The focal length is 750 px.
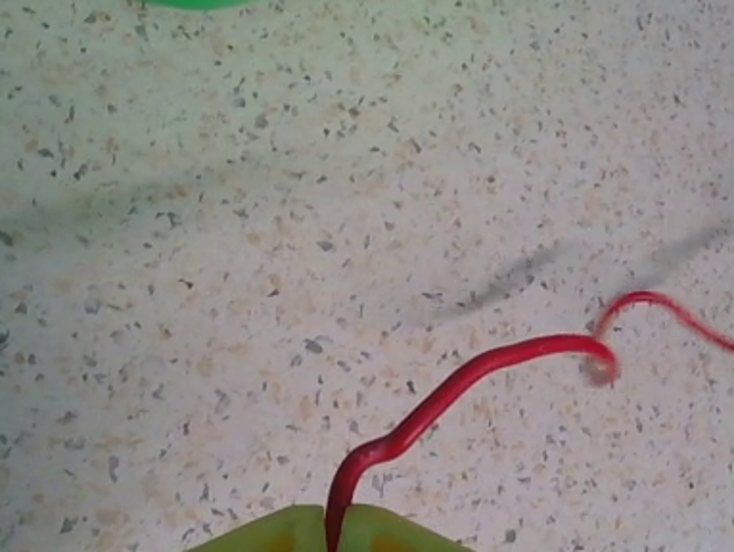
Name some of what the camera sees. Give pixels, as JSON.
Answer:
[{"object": "limp thin red wire", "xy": [495, 359]}]

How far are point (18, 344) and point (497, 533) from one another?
0.127m

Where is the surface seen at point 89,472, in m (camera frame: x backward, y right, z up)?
(-0.146, -0.056, -0.039)

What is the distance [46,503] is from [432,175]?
0.428ft

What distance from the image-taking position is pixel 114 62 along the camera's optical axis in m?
0.170

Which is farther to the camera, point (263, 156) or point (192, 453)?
point (263, 156)

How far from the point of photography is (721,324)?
0.269 metres

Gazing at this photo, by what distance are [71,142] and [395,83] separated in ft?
0.311

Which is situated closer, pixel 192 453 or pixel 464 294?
pixel 192 453

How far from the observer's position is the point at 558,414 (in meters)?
0.217

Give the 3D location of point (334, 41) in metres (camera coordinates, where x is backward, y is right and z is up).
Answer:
(-0.206, -0.009, 0.065)

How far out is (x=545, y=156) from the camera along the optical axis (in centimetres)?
24.1

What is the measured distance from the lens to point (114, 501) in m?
0.147

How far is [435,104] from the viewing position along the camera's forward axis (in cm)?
22.1

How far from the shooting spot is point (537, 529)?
0.203m

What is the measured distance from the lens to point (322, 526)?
0.083m

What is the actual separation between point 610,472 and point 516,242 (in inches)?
2.86

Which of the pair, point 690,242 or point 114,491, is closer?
point 114,491
